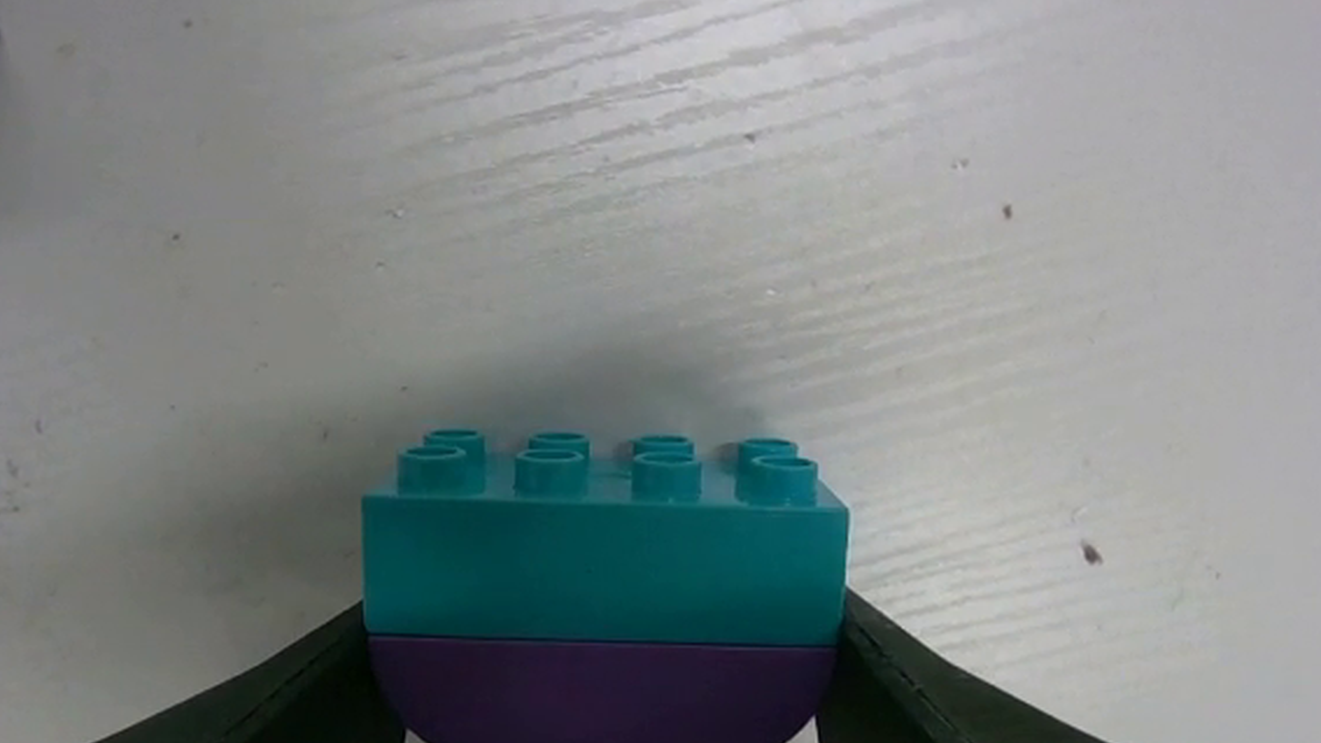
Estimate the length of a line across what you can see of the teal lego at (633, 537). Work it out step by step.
Actual size ≈ 6.3 cm
Endpoints: (363, 529), (848, 544)
Size in pixels = √((848 − 363)² + (544 − 529)²) = 485 px
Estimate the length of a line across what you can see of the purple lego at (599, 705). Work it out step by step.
Actual size ≈ 5.8 cm
Endpoints: (388, 700), (814, 712)
Size in pixels = √((814 − 388)² + (712 − 700)²) = 426 px
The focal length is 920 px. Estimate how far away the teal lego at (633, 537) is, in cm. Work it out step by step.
Distance = focal length × actual size / size in pixels = 920 × 6.3 / 485 = 12.0 cm
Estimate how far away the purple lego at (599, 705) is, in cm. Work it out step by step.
Distance = focal length × actual size / size in pixels = 920 × 5.8 / 426 = 12.5 cm
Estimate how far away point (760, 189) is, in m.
0.142
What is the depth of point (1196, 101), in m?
0.143
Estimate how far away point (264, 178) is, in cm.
13.8
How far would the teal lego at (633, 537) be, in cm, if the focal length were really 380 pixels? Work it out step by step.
Distance = focal length × actual size / size in pixels = 380 × 6.3 / 485 = 4.9 cm
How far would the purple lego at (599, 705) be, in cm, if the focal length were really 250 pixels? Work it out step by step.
Distance = focal length × actual size / size in pixels = 250 × 5.8 / 426 = 3.4 cm
